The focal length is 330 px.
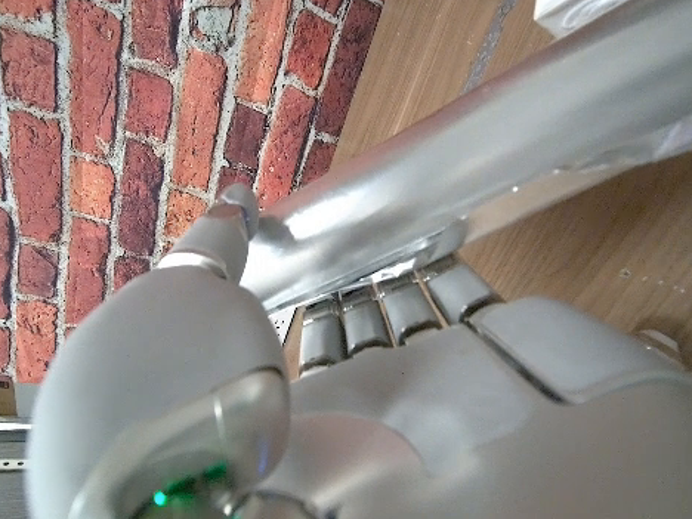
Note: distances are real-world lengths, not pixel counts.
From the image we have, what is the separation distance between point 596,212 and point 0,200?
0.708m

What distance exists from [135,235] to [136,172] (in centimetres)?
10.1

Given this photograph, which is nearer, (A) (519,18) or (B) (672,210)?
(B) (672,210)

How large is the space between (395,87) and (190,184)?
0.346 m

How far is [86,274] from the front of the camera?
530 millimetres

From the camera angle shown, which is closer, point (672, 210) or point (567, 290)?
point (672, 210)

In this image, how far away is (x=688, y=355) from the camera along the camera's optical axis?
0.173 m

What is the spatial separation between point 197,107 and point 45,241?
32.0 centimetres

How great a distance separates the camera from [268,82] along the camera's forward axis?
501 millimetres

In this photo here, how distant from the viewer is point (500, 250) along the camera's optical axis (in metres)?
0.270

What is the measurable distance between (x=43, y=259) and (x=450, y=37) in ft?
2.150

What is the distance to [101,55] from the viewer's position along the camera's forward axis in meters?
0.421

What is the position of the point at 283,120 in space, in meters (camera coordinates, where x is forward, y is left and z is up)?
(0.533, 0.104, 0.207)

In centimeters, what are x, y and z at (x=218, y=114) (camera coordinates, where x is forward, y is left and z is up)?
(49.8, 19.9, 20.5)

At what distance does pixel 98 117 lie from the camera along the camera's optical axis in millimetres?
450

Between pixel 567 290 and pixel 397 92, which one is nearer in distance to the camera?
pixel 567 290

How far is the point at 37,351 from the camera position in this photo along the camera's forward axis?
1.806ft

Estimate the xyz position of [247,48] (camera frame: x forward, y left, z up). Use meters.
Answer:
(0.473, 0.144, 0.281)

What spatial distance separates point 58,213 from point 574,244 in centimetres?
65.4

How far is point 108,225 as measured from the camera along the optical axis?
0.514 meters

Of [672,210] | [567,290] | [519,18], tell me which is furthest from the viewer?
[519,18]

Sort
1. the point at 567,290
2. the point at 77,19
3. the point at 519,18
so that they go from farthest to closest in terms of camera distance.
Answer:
the point at 77,19, the point at 519,18, the point at 567,290

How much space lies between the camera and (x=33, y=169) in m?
0.447
